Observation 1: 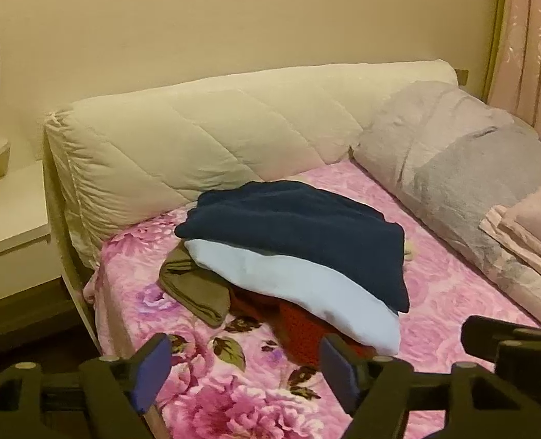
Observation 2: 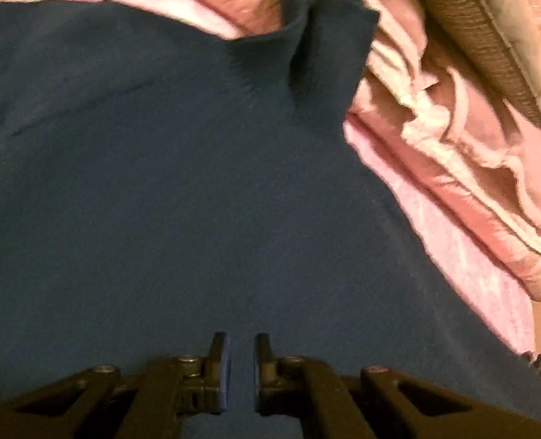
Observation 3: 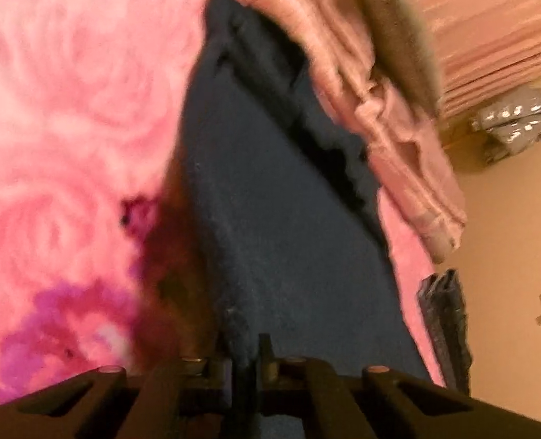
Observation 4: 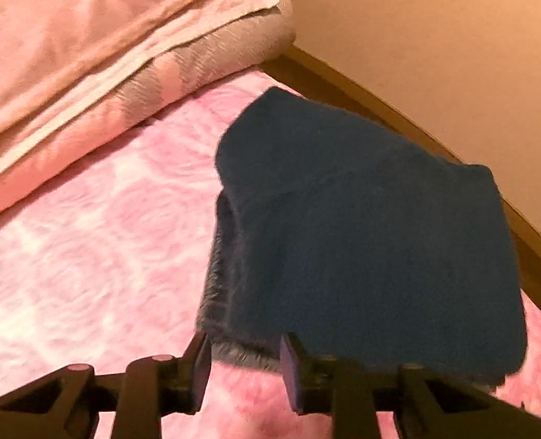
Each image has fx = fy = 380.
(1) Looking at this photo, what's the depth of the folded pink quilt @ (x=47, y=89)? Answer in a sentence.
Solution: The photo places the folded pink quilt @ (x=47, y=89) at a depth of 39.5cm.
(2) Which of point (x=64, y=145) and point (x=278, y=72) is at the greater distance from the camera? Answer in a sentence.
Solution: Of the pair point (x=64, y=145) and point (x=278, y=72), the one farther out is point (x=278, y=72).
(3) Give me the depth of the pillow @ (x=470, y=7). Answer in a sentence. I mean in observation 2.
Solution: The camera's distance to the pillow @ (x=470, y=7) comes out to 37.2cm.
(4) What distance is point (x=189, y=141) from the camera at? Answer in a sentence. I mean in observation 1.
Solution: Point (x=189, y=141) sits 92.7cm from the camera.
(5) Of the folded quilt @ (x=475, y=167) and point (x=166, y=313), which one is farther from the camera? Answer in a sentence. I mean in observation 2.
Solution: Of point (x=166, y=313) and the folded quilt @ (x=475, y=167), the more distant from the viewpoint is the folded quilt @ (x=475, y=167).
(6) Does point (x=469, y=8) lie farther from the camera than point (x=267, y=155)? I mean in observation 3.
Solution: yes
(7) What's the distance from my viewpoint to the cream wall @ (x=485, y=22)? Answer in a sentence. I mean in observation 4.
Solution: The z-distance from the camera to the cream wall @ (x=485, y=22) is 89.7cm.
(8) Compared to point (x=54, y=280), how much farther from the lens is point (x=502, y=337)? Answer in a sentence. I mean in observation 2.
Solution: The distance from the camera to point (x=502, y=337) exceeds that to point (x=54, y=280) by 42.0cm.
